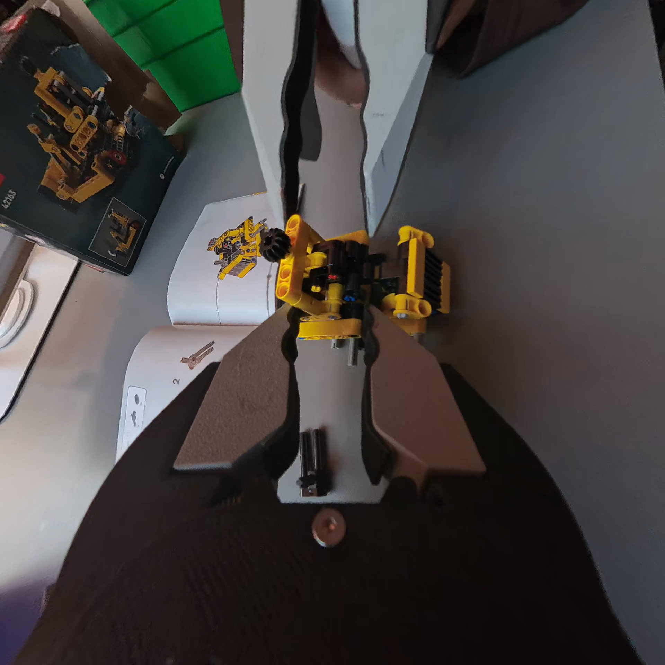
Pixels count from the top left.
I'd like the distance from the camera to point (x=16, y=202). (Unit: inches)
About 7.7 inches
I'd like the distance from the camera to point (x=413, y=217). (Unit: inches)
About 6.9 inches
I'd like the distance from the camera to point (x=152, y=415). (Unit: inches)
About 7.2 inches
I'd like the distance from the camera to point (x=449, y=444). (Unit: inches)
About 2.7 inches
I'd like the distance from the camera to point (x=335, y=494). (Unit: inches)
About 5.7 inches
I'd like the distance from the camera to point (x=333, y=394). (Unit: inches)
About 6.3 inches
